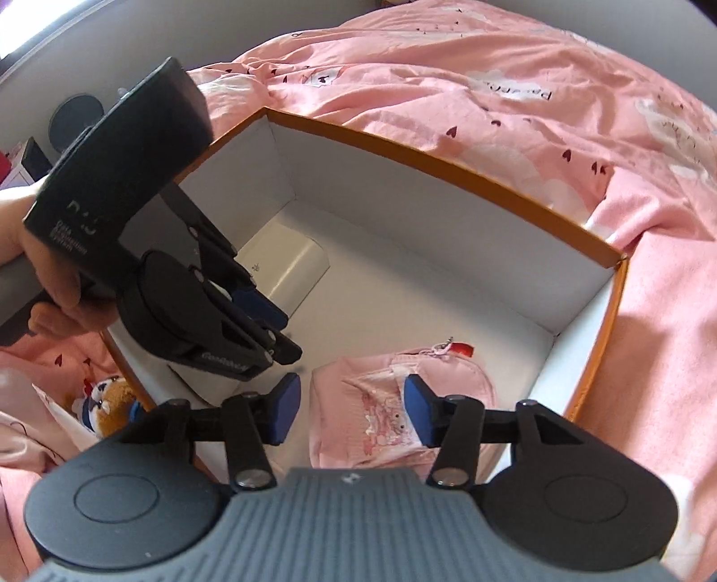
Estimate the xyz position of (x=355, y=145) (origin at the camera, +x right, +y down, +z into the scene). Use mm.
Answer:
(2, -111, 220)

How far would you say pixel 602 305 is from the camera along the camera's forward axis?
0.482ft

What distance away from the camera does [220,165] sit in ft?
0.82

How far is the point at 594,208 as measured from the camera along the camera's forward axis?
248mm

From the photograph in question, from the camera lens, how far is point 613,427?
0.405 ft

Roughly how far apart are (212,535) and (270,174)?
31.1cm

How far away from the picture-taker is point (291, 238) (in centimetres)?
28.4

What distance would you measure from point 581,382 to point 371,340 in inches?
6.46

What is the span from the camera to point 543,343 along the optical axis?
23.4 cm

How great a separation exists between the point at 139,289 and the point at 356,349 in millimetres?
179

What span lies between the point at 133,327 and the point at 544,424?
5.41 inches

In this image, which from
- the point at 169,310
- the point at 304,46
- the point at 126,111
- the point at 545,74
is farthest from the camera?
the point at 304,46

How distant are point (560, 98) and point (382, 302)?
1.459ft

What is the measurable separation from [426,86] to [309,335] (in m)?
0.33

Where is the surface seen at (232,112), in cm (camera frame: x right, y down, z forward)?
(-14.7, -23.3, 34.8)

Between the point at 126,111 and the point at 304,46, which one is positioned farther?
the point at 304,46

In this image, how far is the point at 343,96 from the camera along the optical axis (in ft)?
1.19

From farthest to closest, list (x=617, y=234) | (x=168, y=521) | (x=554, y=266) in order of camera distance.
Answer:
(x=617, y=234) → (x=554, y=266) → (x=168, y=521)

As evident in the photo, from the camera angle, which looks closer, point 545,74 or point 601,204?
point 601,204

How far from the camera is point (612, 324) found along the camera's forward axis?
124 millimetres

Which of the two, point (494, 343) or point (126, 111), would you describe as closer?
point (126, 111)

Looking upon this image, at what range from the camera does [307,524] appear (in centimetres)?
4.4

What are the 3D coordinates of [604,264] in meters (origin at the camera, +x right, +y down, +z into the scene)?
(0.143, -0.021, 0.151)
